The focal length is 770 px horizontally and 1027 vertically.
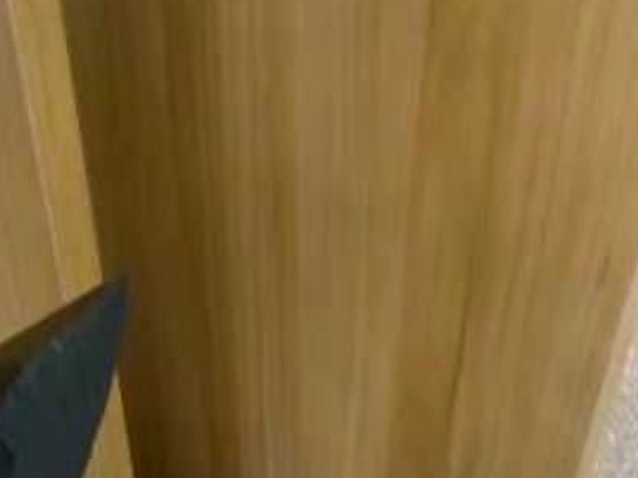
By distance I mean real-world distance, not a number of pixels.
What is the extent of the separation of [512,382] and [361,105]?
9.5cm

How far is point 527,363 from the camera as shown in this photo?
0.902 feet

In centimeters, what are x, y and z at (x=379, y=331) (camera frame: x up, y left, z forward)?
(-3.0, -2.6, 32.6)

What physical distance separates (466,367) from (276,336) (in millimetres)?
115

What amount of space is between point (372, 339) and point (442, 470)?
0.053 m

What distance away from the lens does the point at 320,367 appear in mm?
365

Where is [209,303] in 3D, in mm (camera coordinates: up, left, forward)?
(-26, 58, 415)

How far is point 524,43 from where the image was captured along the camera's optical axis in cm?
23.2

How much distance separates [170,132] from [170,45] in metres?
0.036

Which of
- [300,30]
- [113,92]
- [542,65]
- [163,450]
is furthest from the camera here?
[163,450]

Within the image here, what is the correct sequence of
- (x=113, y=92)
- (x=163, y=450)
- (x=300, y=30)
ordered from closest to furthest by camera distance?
(x=300, y=30) → (x=113, y=92) → (x=163, y=450)

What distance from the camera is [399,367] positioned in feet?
1.069

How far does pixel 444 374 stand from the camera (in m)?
0.308

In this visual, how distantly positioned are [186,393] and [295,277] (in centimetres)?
15.4

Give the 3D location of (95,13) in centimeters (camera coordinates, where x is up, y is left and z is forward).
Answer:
(8.2, 10.9, 39.4)

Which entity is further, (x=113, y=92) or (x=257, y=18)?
(x=113, y=92)

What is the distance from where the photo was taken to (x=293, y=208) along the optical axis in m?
0.336

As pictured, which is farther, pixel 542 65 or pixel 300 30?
pixel 300 30

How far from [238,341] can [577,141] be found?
0.225 meters

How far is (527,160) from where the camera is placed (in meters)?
0.245

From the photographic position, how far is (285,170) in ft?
1.087

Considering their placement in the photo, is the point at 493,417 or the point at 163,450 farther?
the point at 163,450

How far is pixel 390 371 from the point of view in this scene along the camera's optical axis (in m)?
0.331
